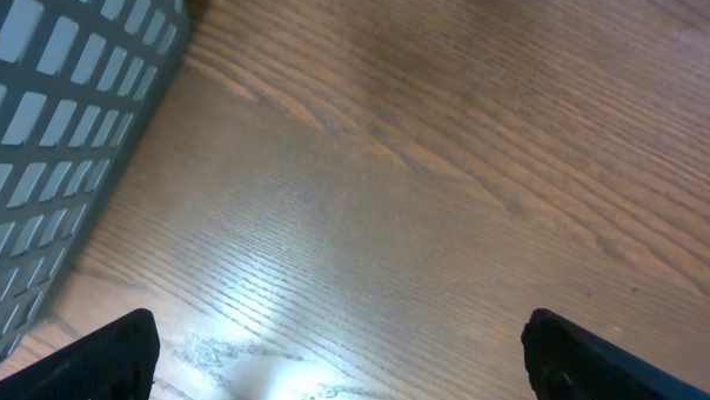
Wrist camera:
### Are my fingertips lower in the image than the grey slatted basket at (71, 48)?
yes

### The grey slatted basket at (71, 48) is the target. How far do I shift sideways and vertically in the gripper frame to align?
left: 12.3 cm / up: 5.7 cm

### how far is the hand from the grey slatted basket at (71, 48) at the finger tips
roughly 18.0 cm

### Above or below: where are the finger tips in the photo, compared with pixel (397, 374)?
above

